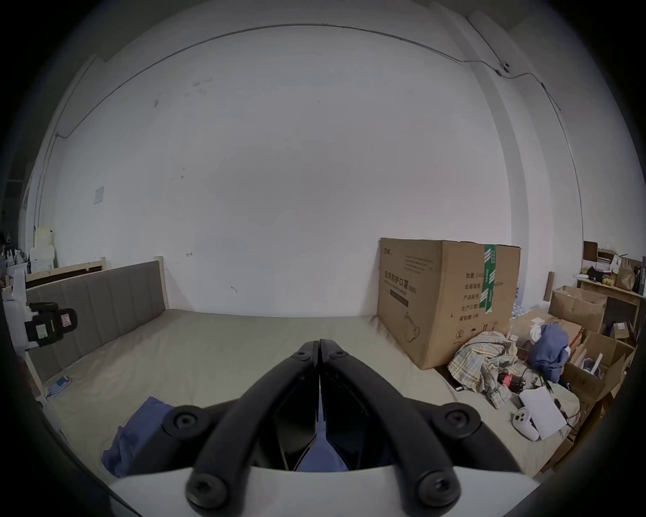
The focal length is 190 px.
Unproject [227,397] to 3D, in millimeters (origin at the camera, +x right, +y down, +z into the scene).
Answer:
(-300, 436, 449)

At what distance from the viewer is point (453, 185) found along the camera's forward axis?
3.725 feet

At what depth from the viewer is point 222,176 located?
105.6cm

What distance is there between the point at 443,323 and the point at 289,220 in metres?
0.953

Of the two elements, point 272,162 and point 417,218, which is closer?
point 272,162

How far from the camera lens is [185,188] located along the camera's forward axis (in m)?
1.042

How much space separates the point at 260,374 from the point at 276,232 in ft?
2.574

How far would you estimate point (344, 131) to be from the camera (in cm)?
106.9

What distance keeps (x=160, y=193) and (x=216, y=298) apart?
90.3 cm

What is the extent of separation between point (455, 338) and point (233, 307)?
1240mm

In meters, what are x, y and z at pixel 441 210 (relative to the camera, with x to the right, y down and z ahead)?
(0.835, -0.341, 1.153)

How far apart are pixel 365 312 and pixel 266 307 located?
0.642 m

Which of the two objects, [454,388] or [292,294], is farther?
[292,294]

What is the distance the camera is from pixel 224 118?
1002mm

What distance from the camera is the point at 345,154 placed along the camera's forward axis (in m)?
1.088

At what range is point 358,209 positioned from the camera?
1.132 metres

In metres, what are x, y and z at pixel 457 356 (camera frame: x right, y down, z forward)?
(0.500, 0.365, 0.538)

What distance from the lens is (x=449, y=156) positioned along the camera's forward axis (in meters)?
1.106

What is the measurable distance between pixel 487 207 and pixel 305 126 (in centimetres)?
154.4

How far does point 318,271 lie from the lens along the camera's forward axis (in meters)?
1.159
